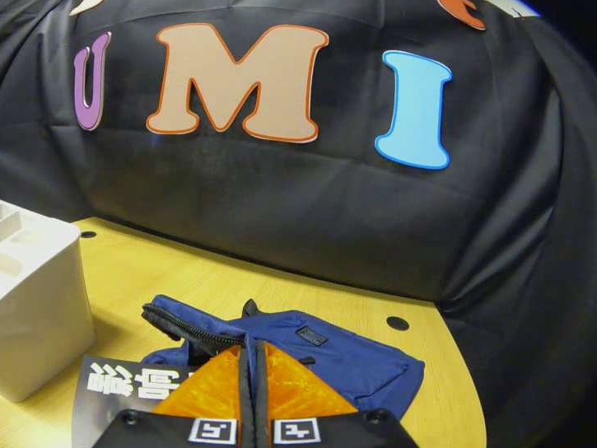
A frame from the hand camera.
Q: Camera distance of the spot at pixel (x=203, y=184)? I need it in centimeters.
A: 62.2 cm.
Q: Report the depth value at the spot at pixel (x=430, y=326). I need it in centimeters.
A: 56.0 cm.
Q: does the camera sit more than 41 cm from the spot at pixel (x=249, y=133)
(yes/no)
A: Yes.
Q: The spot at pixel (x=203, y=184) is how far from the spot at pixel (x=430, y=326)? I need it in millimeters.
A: 709 mm.
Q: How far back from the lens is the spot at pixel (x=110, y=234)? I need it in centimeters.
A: 65.6 cm.
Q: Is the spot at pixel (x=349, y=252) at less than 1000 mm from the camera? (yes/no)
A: Yes.
